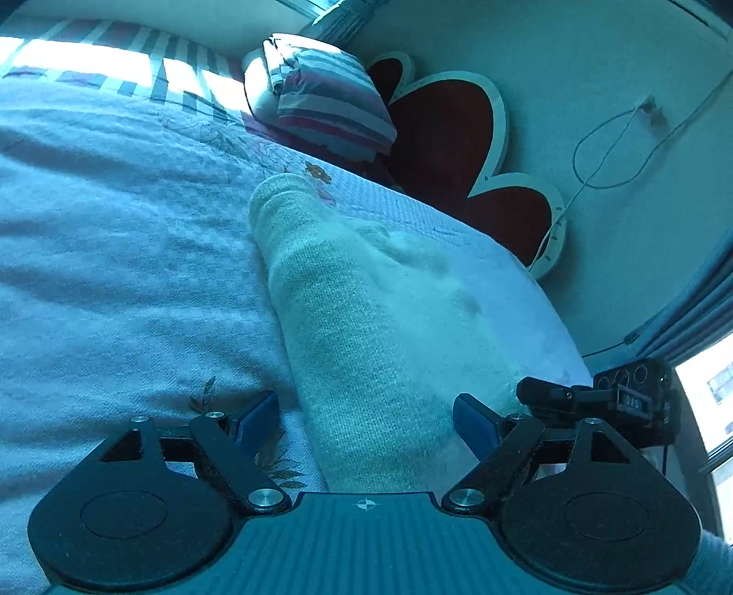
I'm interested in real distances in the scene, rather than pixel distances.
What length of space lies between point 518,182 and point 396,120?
2.214 feet

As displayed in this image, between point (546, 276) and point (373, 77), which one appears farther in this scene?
point (373, 77)

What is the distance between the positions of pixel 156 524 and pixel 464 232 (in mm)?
546

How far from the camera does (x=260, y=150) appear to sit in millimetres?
264

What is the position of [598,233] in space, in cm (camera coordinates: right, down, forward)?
(73.9, -26.0, 89.5)

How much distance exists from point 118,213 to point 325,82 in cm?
106.7

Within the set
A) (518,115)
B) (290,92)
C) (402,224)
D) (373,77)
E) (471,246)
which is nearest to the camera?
(402,224)

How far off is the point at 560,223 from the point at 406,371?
3.441ft

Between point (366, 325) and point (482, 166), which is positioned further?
point (482, 166)

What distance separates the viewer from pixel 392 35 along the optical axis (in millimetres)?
1357

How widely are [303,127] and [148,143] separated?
0.961m

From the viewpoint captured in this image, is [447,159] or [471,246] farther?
[447,159]

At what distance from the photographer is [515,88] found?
3.455ft

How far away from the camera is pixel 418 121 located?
1.299 metres

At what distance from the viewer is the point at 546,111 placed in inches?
38.46

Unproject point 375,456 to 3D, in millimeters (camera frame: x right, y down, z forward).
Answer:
(4, 53, 121)

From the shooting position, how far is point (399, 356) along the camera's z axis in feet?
0.467

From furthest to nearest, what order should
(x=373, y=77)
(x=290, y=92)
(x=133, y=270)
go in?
(x=373, y=77) → (x=290, y=92) → (x=133, y=270)

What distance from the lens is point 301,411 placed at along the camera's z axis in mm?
151

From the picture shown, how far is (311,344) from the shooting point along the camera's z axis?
14.4cm

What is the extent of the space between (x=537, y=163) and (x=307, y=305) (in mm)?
1203

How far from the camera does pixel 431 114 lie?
4.112 feet

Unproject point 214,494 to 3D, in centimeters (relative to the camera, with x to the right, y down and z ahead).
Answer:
(-3.1, 3.7, 6.0)
